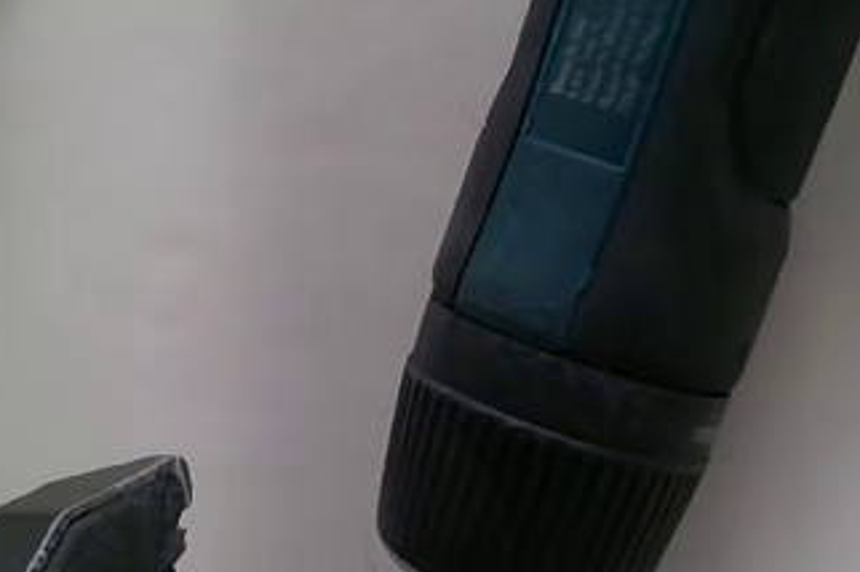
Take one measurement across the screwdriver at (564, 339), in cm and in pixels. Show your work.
Actual span ≈ 3.4 cm
Endpoints: (433, 292), (724, 397)
Apparent span = √((724 − 433)² + (397 − 292)²) = 309 px
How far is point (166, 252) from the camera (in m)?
0.156
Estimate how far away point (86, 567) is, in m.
0.078
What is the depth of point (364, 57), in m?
0.142
